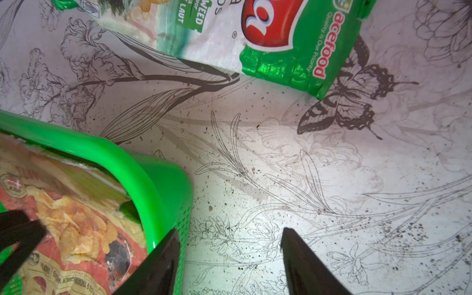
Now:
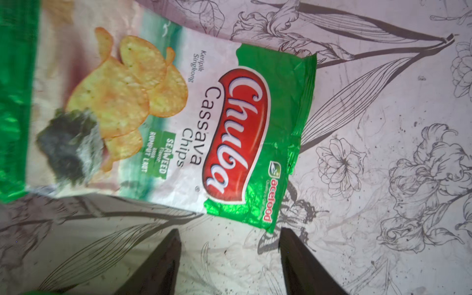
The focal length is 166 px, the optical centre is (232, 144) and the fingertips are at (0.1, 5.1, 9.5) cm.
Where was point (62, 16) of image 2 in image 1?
out of view
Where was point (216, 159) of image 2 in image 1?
out of view
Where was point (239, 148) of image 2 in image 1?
out of view
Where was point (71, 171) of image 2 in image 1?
out of view
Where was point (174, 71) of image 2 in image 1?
out of view
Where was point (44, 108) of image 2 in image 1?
out of view
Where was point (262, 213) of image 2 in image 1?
[313, 65]
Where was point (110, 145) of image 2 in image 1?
out of view
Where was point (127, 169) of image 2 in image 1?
[164, 17]
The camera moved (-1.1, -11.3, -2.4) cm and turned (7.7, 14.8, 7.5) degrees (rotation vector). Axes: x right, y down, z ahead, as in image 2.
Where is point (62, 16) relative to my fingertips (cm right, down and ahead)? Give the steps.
Same point in image 1: out of view, so can't triangulate
Depth by eye: about 12.6 cm
Right of the camera: about -12.9 cm
Down from the camera: about -9.1 cm
From the fingertips = (right, down, depth) - fingertips = (-12.9, -9.1, 12.6) - (0.1, 5.1, 9.5) = (-13.0, -14.2, 3.1) cm
Would the fingertips close on that exact spot? no
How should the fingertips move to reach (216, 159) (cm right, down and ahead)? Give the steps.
Same point in image 1: out of view, so can't triangulate
Depth by eye: about 17.4 cm
Right of the camera = (x - centre x) * depth / focal length = (216 - 232) * 17.4 / 166 = -1.7 cm
Down from the camera = (y - centre y) * depth / focal length = (159 - 144) * 17.4 / 166 = 1.6 cm
From the fingertips = (right, down, depth) - fingertips = (-1.7, 1.6, 17.4) - (0.1, 5.1, 9.5) = (-1.8, -3.5, 7.9) cm
Would the fingertips close on that exact spot? no
